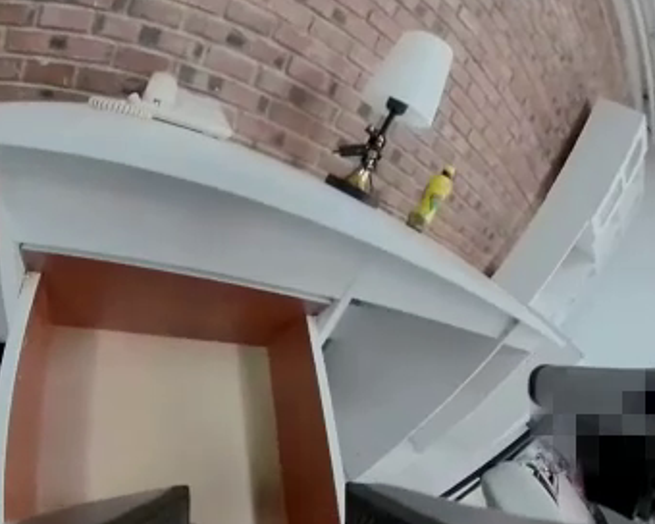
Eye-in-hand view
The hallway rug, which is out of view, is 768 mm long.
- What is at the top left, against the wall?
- A white corded telephone
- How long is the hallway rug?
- The hallway rug is 768 mm long.
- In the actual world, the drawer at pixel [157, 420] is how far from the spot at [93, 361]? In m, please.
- ~0.097 m
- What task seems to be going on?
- Opening or closing a drawer
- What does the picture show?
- A gripper's view of an open, empty drawer in a white piece of furniture, with a phone, a lamp and a yellow bottle on top, in front of a brick wall.
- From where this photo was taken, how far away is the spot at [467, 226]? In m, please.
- ~1.335 m
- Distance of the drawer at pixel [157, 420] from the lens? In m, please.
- ~0.240 m
